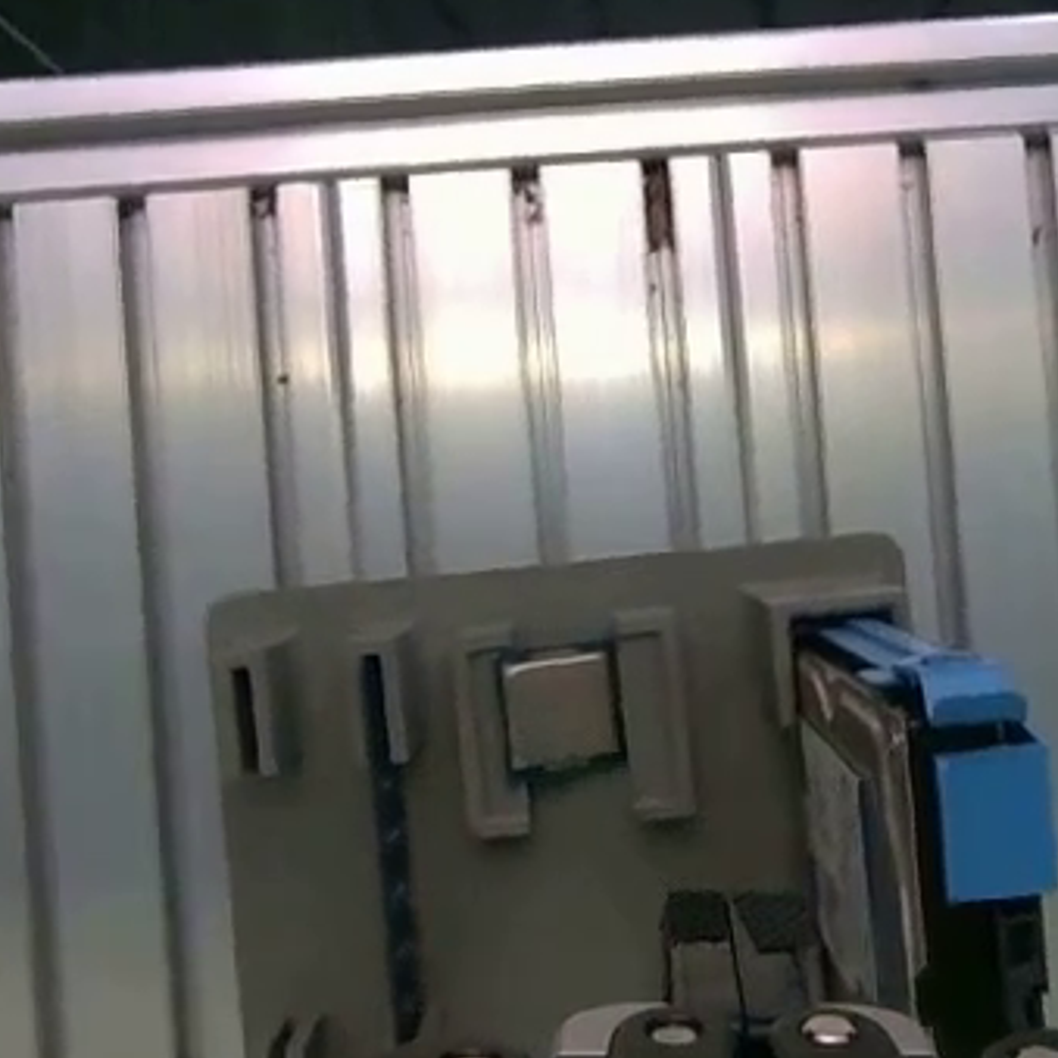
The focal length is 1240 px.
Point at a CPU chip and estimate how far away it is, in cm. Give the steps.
Pixel: (569, 710)
Endpoints: (553, 650), (567, 768)
Apparent size = sqrt((567 - 553)**2 + (768 - 650)**2) = 119 px
True size ~ 3.4 cm
Distance = focal length * true size / apparent size = 1240 * 3.4 / 119 = 35.4 cm
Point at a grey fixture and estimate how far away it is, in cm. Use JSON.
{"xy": [550, 934], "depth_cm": 36.2}
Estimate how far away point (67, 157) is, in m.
0.373
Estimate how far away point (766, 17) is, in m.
1.233
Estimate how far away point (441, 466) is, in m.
0.374
